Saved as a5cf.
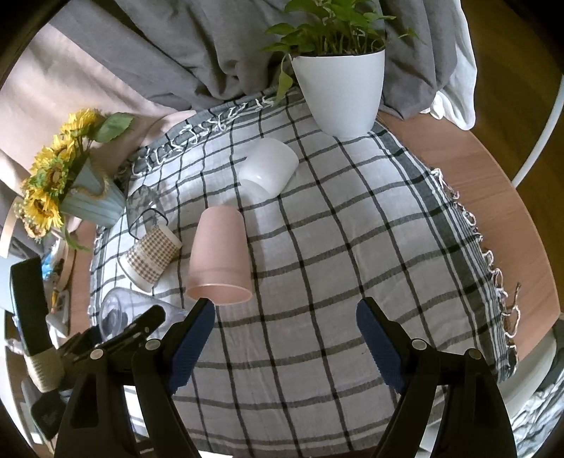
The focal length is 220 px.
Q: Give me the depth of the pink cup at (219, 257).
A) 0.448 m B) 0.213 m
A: B
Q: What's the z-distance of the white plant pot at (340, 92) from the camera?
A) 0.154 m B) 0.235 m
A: B
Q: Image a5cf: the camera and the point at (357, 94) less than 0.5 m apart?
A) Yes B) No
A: A
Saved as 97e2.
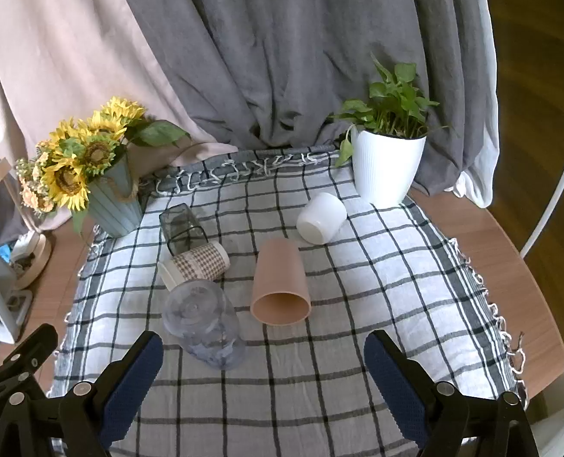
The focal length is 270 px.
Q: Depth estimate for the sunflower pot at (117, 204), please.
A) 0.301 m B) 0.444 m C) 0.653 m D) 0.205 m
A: B
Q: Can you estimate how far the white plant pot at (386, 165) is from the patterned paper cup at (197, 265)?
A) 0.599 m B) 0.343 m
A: B
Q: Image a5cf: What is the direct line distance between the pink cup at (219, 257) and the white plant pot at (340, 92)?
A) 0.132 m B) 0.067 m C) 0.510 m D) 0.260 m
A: D
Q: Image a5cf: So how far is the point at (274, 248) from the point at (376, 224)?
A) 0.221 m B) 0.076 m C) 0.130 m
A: C
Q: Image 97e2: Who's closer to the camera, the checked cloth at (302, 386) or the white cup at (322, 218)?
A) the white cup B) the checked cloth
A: B
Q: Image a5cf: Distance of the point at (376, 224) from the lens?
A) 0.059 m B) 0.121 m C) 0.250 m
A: C
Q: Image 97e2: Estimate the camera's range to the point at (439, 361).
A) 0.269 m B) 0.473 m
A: A
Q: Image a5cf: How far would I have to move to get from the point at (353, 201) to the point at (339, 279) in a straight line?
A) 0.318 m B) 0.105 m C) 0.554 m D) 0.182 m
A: B
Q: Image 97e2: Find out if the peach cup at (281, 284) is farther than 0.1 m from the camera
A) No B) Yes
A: B
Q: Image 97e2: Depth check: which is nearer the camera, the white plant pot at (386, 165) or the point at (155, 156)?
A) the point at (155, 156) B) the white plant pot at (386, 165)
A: B
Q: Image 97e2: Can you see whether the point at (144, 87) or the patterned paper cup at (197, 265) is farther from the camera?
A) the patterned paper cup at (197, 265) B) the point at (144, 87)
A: B
